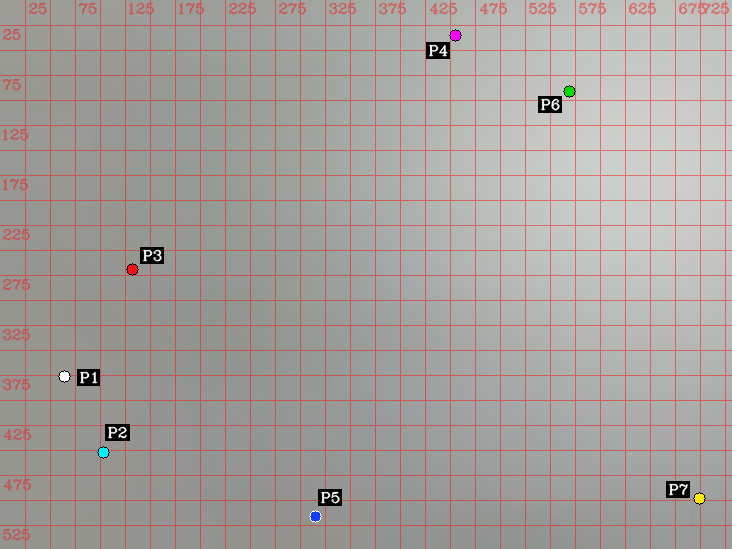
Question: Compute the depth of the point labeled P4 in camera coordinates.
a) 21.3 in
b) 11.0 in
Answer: a

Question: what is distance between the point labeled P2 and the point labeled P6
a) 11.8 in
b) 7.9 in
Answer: b

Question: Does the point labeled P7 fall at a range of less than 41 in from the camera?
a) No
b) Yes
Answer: b

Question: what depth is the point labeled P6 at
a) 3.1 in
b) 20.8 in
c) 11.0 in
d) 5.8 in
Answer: b

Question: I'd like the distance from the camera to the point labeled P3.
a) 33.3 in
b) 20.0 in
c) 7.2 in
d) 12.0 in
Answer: b

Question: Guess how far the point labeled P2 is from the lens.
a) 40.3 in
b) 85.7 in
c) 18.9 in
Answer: c

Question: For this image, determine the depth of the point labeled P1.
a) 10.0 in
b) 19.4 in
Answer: b

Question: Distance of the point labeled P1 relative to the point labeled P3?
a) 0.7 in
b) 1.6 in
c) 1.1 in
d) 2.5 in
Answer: b

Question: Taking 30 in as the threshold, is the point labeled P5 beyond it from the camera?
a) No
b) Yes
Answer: a

